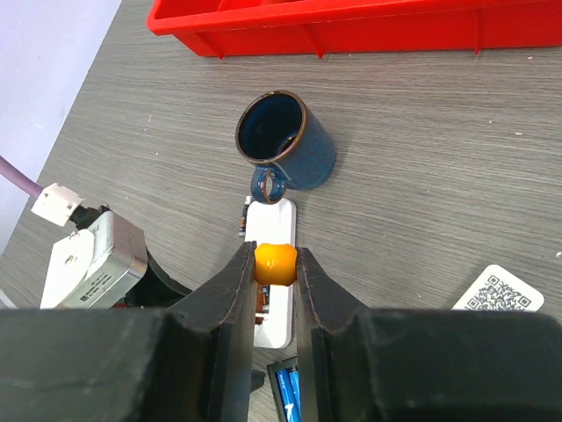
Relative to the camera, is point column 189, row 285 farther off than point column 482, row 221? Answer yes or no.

Yes.

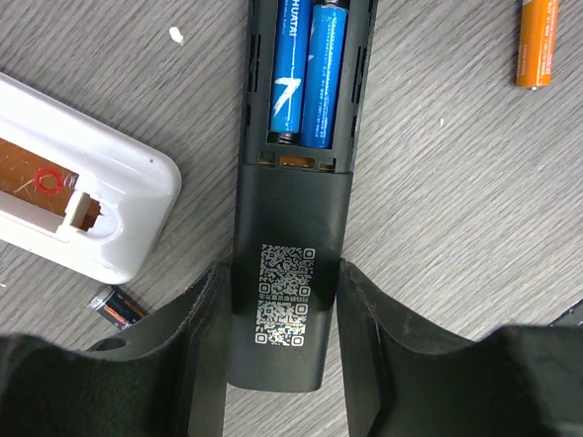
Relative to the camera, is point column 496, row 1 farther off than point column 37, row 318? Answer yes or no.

No.

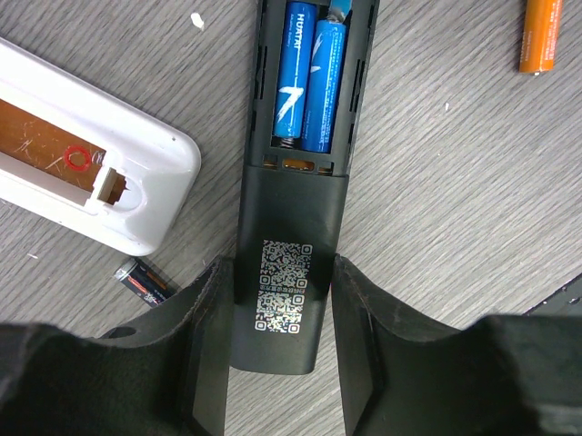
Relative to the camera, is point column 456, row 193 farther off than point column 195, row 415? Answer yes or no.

Yes.

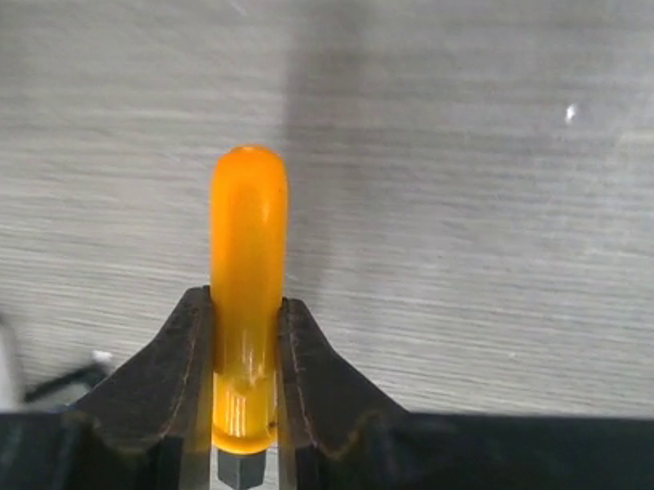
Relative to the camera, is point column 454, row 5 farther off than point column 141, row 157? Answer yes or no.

No.

